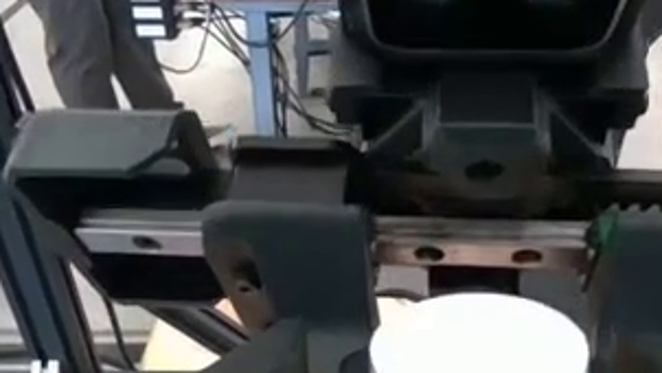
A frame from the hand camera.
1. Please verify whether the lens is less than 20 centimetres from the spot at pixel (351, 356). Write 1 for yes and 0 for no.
1
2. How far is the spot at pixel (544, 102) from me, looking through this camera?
I'd say 13.4 centimetres.
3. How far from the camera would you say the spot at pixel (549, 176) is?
The depth is 13.5 centimetres.
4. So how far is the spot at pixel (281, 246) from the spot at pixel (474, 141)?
Around 4.0 centimetres, point to point.
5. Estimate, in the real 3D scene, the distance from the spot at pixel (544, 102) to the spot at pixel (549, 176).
Approximately 1.4 centimetres.
